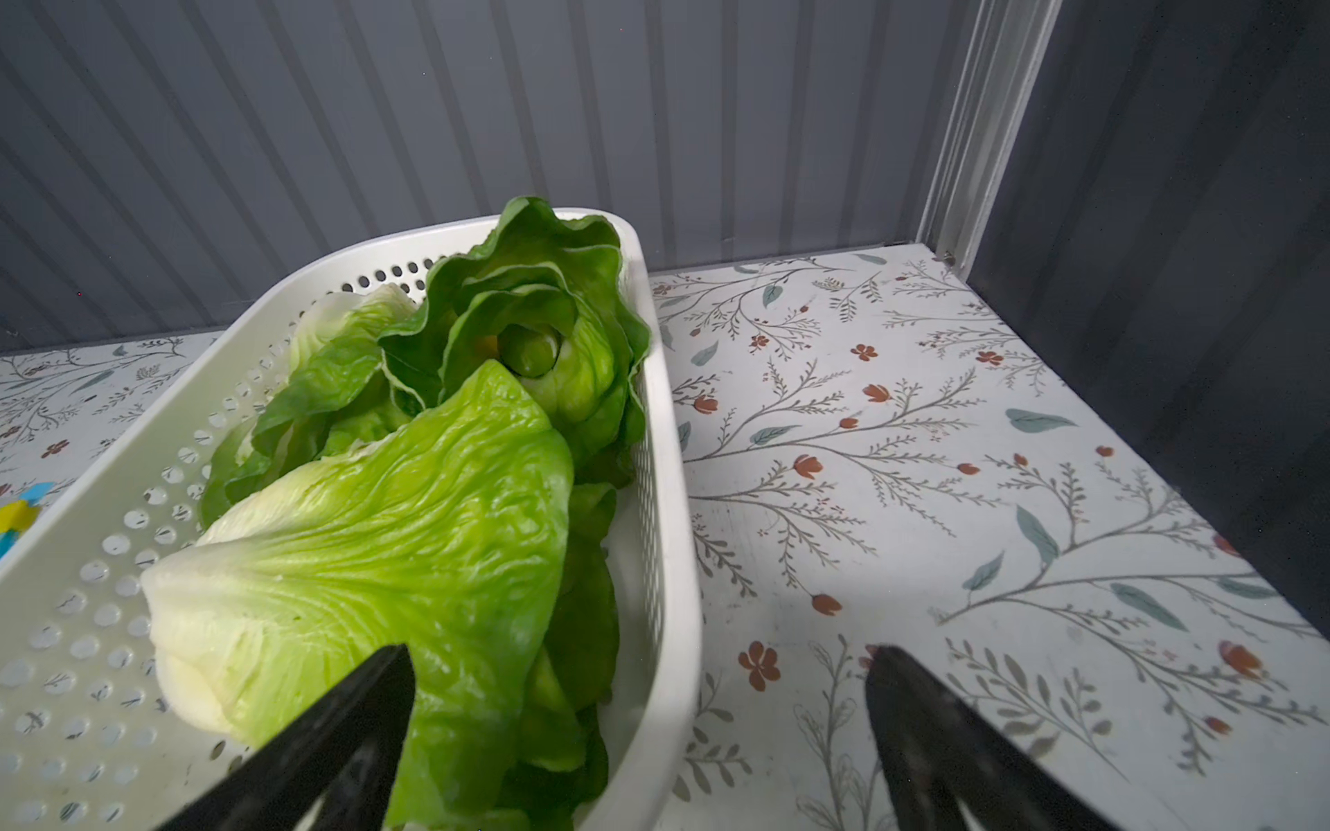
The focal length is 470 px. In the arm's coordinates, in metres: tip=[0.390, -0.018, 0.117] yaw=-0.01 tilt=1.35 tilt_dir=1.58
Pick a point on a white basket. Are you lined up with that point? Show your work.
White basket: at (99, 757)
Going straight down, the gripper lands at: (654, 710)
Gap right in the picture ≈ -0.209 m
Gap up in the picture ≈ 0.013 m (measured parallel to the ground, though from here the point appears below the landing spot)
Picture right, in the arm's axes = (cos(yaw), sin(yaw)) = (cos(-0.01), sin(-0.01)) = (1.000, -0.010)
Picture up, in the arm's axes = (-sin(yaw), cos(yaw)) = (0.010, 1.000)
Move = gap right × picture right + gap up × picture up = -0.209 × (1.000, -0.010) + 0.013 × (0.010, 1.000) = (-0.209, 0.015) m
New position = tip + move = (0.390, -0.018) + (-0.209, 0.015) = (0.181, -0.003) m
Distance to move = √((-0.209)² + 0.015²) = 0.210 m
Lined up (within 0.02 m)? 0.210 ≥ 0.02, so no
